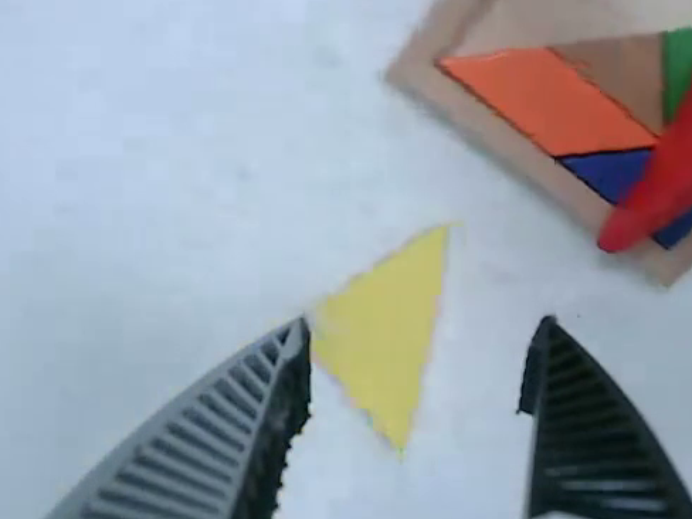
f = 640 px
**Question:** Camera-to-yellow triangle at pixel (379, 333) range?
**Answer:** 0.256 m

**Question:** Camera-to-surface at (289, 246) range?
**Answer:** 0.247 m

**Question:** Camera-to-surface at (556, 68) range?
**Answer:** 0.210 m

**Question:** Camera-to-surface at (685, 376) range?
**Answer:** 0.249 m

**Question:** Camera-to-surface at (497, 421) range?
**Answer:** 0.265 m

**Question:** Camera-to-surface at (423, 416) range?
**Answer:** 0.268 m

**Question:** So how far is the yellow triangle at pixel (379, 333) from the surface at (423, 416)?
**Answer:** 0.042 m

